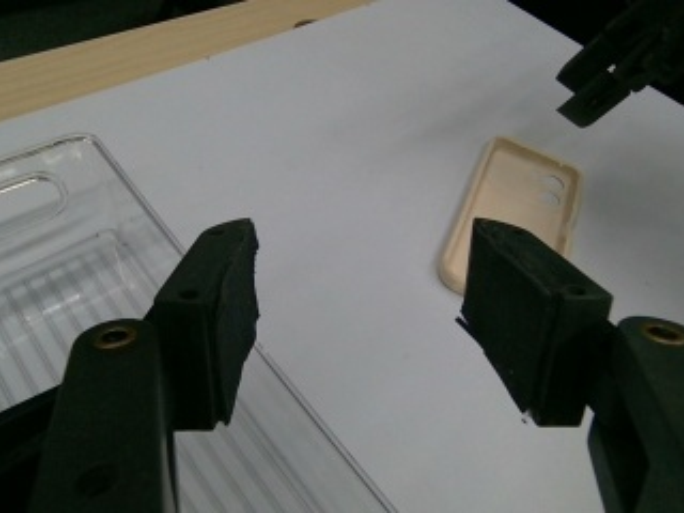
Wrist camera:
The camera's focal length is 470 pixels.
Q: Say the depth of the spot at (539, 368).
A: 8.0 centimetres
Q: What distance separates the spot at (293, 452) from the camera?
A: 22.8 centimetres
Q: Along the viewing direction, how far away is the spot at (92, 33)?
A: 142.4 centimetres
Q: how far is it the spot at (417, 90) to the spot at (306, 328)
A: 26.7 centimetres
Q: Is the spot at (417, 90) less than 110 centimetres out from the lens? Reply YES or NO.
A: YES
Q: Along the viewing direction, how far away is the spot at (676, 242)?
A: 37.3 centimetres
